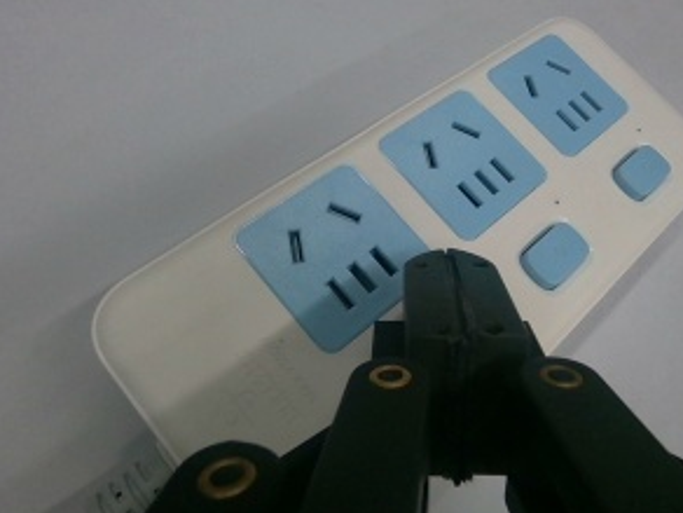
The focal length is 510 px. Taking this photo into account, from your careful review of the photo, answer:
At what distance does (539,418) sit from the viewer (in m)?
0.063

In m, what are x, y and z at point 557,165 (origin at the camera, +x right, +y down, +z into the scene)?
(0.058, -0.025, 0.132)

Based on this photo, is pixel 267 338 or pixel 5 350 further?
pixel 5 350

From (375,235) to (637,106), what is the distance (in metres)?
0.096

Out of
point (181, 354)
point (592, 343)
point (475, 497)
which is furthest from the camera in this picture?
point (592, 343)

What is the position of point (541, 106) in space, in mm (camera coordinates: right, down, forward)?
(57, -43, 139)

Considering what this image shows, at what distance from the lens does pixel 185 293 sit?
107 millimetres

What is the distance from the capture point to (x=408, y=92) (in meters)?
0.172

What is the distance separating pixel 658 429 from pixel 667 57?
6.05 inches

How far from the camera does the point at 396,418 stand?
6.3 centimetres

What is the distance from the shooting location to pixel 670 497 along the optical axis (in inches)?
1.85

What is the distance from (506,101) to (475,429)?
97 millimetres

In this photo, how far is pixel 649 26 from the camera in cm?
20.4

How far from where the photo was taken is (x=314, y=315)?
0.354ft

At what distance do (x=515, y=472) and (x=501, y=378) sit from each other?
14 mm

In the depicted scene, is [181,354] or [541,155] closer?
[181,354]

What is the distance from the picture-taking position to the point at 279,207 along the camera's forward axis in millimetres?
117
